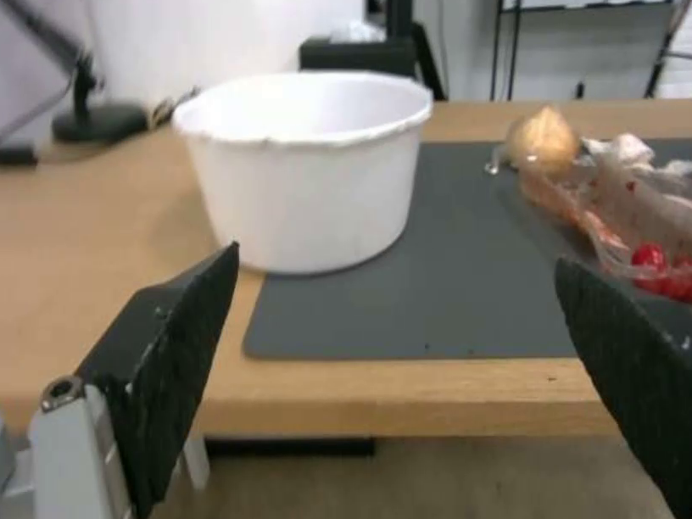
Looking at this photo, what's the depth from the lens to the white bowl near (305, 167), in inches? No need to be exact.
The white bowl near (305, 167) sits about 12 in away.
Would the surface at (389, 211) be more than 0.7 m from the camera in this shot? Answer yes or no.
no
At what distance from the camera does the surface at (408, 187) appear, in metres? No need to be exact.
It's 0.36 m away.
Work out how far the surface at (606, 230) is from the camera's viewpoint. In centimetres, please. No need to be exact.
The depth is 35 cm.
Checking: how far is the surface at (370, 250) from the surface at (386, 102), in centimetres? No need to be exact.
It's about 15 cm.
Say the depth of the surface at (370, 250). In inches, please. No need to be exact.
The camera is 14 in from the surface at (370, 250).
